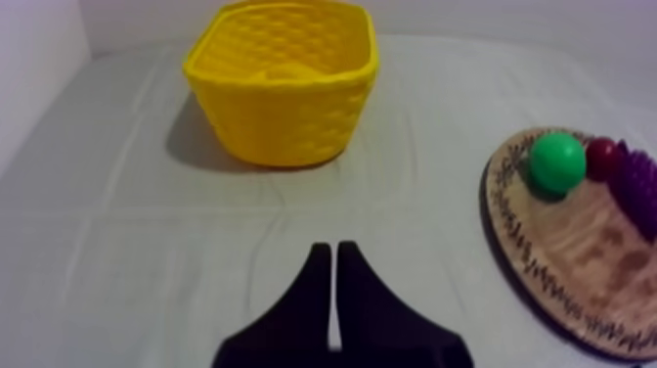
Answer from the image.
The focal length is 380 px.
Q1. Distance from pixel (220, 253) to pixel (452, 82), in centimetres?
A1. 43 cm

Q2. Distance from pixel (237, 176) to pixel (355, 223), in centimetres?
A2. 14 cm

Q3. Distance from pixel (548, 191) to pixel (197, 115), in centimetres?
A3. 45 cm

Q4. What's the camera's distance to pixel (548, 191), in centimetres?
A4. 39 cm

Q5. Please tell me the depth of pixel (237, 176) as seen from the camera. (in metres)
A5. 0.40 m

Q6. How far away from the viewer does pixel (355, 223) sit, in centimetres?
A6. 36 cm

